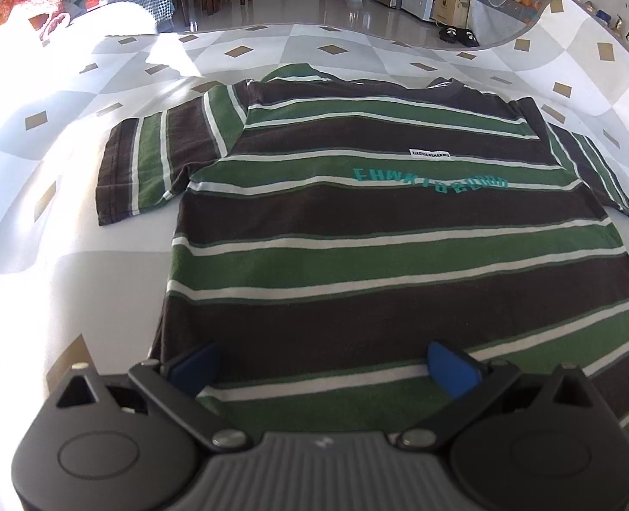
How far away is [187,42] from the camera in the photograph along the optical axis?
576 mm

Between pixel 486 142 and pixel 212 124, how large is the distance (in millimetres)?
272

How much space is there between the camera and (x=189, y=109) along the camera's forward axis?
301 millimetres

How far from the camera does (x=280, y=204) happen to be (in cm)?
21.3

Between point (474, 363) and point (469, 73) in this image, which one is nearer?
point (474, 363)

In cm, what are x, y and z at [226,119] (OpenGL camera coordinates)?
(-8.4, 13.0, -27.8)

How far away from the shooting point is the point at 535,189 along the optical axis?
242 millimetres

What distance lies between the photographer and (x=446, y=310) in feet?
0.539

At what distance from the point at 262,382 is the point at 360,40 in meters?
0.696

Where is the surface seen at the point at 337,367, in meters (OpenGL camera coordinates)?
(0.011, -0.052, -0.144)

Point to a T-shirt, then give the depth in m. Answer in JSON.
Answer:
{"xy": [382, 239], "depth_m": 0.199}

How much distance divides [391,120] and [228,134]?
0.494 feet

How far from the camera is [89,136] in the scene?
320mm

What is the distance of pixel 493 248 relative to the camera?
195mm

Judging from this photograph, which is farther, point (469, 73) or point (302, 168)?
point (469, 73)

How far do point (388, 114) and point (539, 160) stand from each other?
0.568ft

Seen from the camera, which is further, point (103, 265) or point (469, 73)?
point (469, 73)

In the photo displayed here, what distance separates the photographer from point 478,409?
0.215ft
